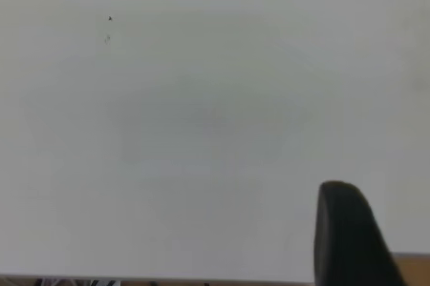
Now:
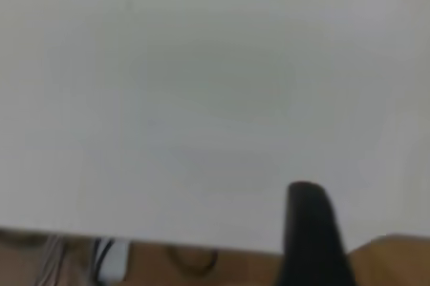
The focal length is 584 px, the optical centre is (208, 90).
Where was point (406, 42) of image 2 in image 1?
[384, 59]
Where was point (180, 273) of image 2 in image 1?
out of view
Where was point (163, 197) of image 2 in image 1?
[149, 232]
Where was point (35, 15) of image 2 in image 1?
[10, 55]
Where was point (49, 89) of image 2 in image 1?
[26, 128]
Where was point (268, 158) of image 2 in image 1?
[254, 184]
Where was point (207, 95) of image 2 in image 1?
[189, 124]
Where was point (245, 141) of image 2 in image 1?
[230, 168]
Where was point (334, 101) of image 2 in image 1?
[318, 122]
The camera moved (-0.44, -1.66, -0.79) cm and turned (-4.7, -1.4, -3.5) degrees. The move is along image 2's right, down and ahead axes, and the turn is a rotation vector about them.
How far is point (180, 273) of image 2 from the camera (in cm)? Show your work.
Match in image 1: out of view, so can't triangulate
Estimated depth ≈ 124.5 cm
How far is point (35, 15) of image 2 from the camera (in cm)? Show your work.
Match in image 1: (10, 55)
Lens distortion: small
With the camera's turn undone = (10, 55) rotated by (4.7, 1.4, 3.5) degrees = (28, -5)
Shift in y = -5 - 15 = -20 px
Pixels from centre = -5 - 90 = -95 px
Depth = (focal length · move down - pixels from centre · move ahead) / shift = (584 · (-1.66) - (-95) · (-0.79)) / (-20) = (-969.44 - 75.05) / (-20) = -1044.49 / (-20) = 52.2 cm
